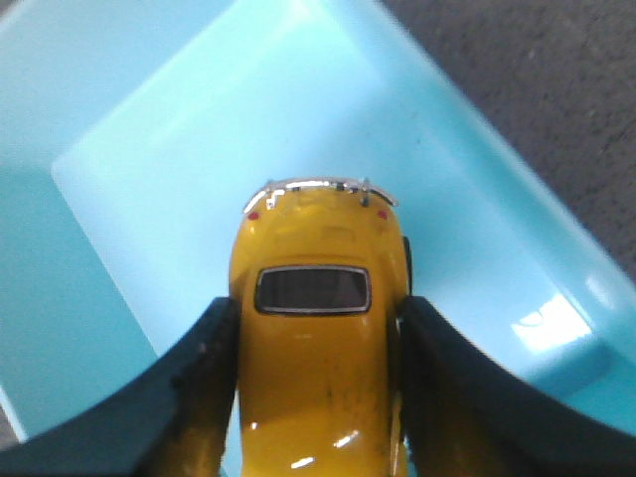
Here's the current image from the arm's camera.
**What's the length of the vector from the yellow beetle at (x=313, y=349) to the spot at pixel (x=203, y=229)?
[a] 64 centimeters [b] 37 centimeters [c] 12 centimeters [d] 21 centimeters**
d

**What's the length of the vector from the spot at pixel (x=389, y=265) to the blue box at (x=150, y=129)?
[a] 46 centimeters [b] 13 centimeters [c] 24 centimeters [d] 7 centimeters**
c

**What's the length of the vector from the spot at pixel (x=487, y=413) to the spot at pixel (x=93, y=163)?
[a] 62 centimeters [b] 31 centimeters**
b

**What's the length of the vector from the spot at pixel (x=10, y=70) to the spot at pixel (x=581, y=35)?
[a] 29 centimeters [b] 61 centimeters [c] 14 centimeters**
a

